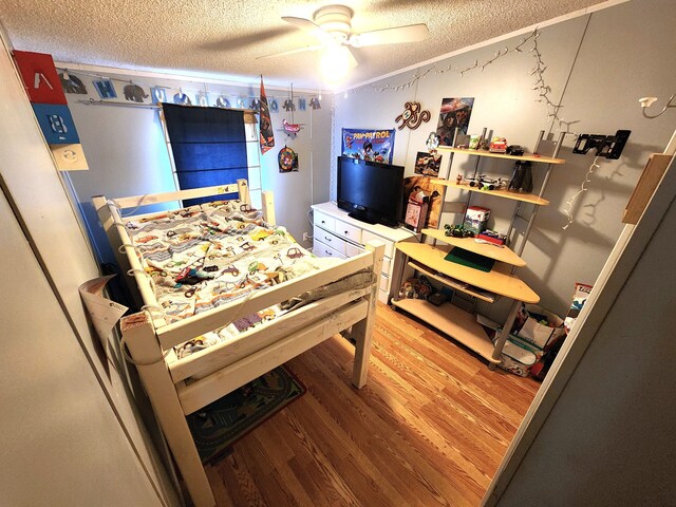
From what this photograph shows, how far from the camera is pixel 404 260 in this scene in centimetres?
260

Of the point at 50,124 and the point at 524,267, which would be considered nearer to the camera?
the point at 50,124

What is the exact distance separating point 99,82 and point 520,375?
13.6 feet

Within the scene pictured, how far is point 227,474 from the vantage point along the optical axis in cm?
141

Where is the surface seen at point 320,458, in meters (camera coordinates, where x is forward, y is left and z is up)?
(1.49, 0.10, -1.14)

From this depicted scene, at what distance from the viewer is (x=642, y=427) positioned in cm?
55

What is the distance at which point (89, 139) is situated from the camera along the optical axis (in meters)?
2.31

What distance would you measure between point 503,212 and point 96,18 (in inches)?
112

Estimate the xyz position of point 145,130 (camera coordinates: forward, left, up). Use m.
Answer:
(2.54, 1.83, 1.17)

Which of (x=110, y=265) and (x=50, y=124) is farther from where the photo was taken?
(x=110, y=265)

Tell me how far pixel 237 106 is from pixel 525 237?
308cm

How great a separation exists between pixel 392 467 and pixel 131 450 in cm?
134

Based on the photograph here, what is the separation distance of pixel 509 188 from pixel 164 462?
8.64 feet

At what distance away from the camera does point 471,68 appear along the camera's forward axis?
84.4 inches

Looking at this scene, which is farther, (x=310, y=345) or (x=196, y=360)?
(x=310, y=345)

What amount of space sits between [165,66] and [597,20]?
3.07 m

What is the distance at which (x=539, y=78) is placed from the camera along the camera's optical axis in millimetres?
1847

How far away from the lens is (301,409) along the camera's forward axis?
1741 mm

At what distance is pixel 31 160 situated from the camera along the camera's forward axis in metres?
0.64

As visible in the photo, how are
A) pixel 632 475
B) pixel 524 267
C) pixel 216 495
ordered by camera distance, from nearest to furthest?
pixel 632 475 < pixel 216 495 < pixel 524 267

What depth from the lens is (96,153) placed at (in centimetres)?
237

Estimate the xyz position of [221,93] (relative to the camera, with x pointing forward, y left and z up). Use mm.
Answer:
(2812, 1230, 1686)

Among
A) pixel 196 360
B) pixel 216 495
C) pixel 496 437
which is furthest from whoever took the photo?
pixel 496 437
